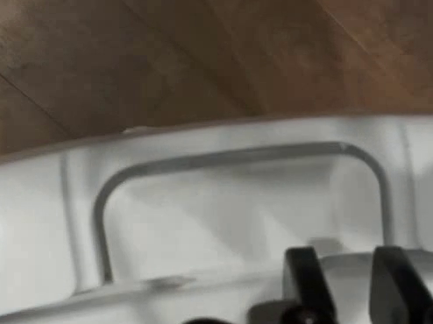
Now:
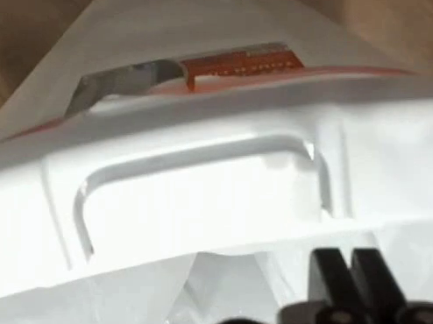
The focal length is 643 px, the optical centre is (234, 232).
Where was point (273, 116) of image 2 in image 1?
[328, 123]
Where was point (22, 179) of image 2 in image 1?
[38, 171]
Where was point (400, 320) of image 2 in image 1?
on the gripper
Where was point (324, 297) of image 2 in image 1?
on the gripper
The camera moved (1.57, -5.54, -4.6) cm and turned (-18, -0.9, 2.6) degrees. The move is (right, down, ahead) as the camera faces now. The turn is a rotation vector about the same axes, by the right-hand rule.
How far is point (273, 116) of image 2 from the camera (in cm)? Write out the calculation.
Match in image 1: (328, 123)
Lens distortion: small
Without the rotation = (328, 123) rotated by (18, 0.9, -2.6) degrees = (339, -110)
Disparity in y = -110 - 116 = -226 px
Pixels from centre = -110 - 232 = -342 px
Depth = (focal length · move down - pixels from centre · move ahead) / disparity = (643 · (-5.54) - (-342) · (-4.6)) / (-226) = (-3562.22 - 1573.2) / (-226) = -5135.42 / (-226) = 22.7 cm
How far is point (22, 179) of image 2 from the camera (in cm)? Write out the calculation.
Match in image 1: (38, 171)
Lens distortion: small
Without the rotation = (38, 171) rotated by (18, 0.9, -2.6) degrees = (26, -36)
Disparity in y = -36 - 179 = -215 px
Pixels from centre = -36 - 232 = -268 px
Depth = (focal length · move down - pixels from centre · move ahead) / disparity = (643 · (-5.54) - (-268) · (-4.6)) / (-215) = (-3562.22 - 1232.8) / (-215) = -4795.02 / (-215) = 22.3 cm
